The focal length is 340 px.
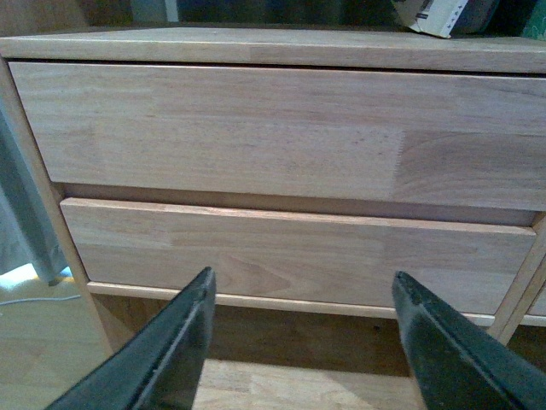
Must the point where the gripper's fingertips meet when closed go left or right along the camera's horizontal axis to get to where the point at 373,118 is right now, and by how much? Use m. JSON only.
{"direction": "right", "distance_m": 0.085}

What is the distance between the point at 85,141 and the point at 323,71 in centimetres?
25.6

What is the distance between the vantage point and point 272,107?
1.049 ft

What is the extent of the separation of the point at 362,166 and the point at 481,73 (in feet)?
0.419

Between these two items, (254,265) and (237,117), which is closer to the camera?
(237,117)

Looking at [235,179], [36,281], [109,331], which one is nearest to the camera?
[235,179]

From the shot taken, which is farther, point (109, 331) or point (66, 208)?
point (109, 331)

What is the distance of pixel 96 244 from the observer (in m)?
0.437

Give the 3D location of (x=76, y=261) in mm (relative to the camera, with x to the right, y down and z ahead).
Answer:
(-266, 70, 458)

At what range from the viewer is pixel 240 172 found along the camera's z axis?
36.1 cm

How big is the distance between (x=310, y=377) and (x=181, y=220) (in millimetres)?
500

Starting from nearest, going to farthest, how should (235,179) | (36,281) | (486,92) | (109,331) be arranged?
(486,92) < (235,179) < (109,331) < (36,281)

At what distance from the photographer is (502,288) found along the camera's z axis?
1.356 feet

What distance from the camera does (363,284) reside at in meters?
0.428

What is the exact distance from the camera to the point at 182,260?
43.6 cm

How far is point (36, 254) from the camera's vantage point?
3.356ft

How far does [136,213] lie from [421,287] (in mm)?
373

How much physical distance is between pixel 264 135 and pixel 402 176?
0.146m

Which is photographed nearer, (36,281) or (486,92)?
(486,92)

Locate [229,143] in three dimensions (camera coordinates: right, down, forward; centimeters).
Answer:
(-4.3, -6.7, 34.5)

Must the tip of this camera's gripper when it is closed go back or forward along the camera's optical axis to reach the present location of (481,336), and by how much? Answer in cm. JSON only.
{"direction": "back", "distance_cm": 3.0}

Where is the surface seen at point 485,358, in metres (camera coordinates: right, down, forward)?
(0.041, 0.029, 0.066)

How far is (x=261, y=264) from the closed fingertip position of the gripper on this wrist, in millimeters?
329

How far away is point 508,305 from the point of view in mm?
427

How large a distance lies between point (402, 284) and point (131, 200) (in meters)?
0.375

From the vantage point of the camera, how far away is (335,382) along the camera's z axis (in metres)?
0.707

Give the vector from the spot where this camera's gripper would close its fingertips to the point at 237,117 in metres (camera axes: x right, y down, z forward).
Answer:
(-0.043, -0.111, 0.227)
